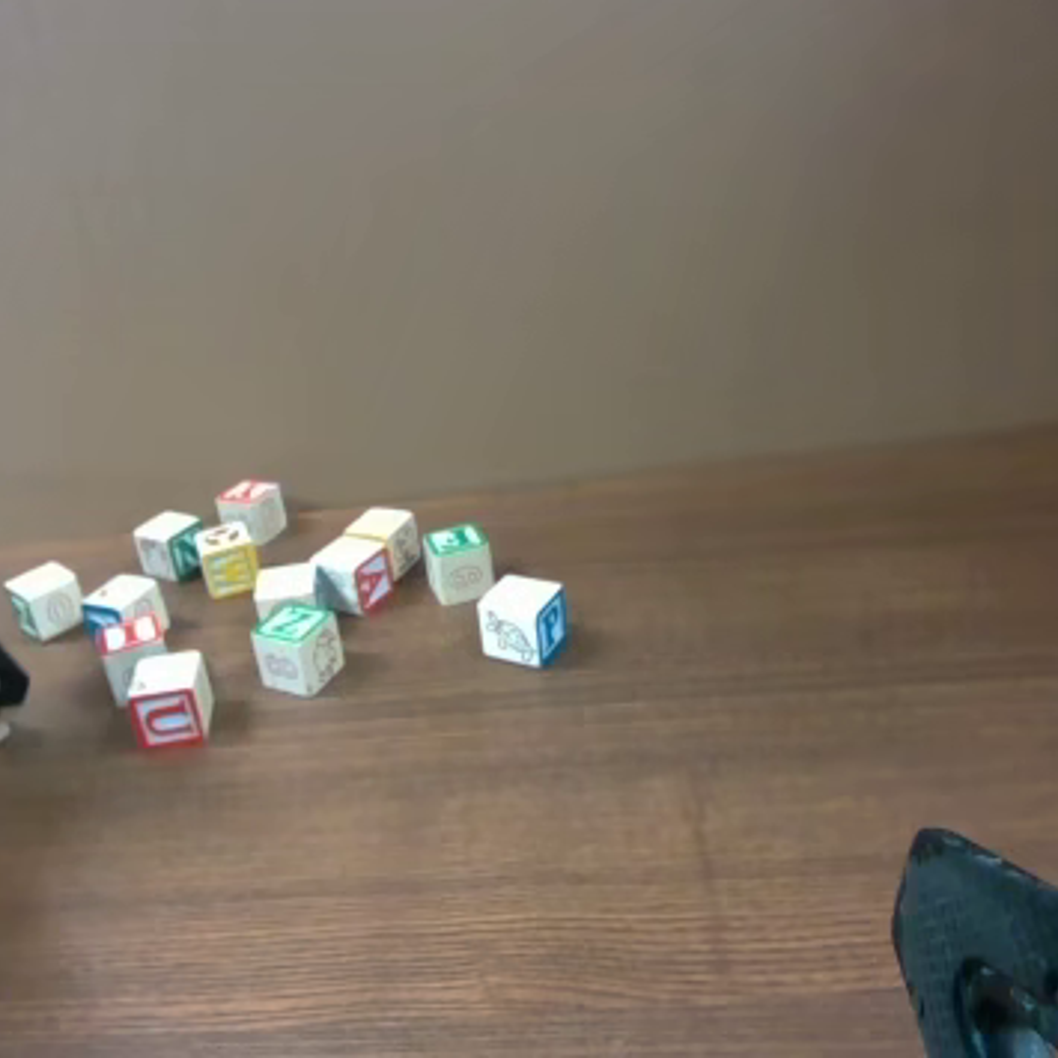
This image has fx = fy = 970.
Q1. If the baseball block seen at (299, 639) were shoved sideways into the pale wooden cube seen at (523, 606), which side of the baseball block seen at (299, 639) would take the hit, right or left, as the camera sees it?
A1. right

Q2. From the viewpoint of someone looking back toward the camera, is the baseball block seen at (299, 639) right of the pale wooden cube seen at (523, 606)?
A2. yes

